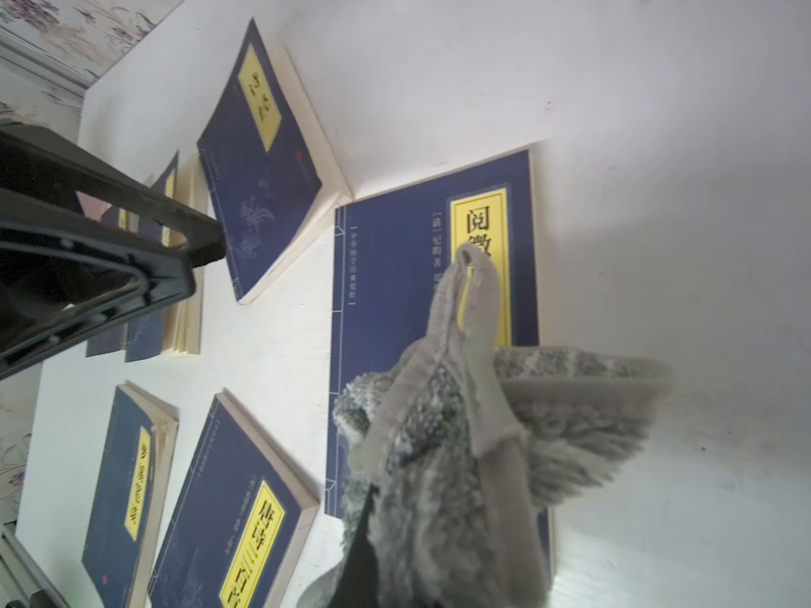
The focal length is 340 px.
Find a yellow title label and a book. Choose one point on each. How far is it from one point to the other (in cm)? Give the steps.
Yellow title label: pixel (142, 467), depth ≈ 33.1 cm
Book: pixel (246, 507), depth ≈ 24.9 cm
Gap across the image ≈ 13.6 cm
Depth gap = 33.1 - 24.9 = 8.2 cm
Distance = √(gap across the image² + depth gap²) = √(13.6² + 8.2²) = 15.9 cm
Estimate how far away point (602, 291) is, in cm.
15.4
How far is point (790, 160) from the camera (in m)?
0.127
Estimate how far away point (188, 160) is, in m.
0.354
